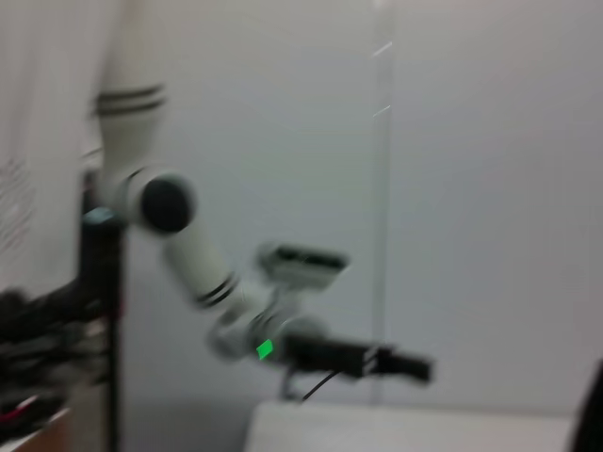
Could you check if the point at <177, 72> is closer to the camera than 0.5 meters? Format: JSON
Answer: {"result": false}
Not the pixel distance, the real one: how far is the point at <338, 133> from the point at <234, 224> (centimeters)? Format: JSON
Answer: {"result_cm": 23.3}
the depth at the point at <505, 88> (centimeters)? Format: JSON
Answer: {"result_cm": 93.4}
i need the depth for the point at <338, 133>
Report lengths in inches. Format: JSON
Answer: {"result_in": 37.2}
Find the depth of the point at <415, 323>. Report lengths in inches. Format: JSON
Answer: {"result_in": 39.4}
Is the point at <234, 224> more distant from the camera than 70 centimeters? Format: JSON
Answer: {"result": true}
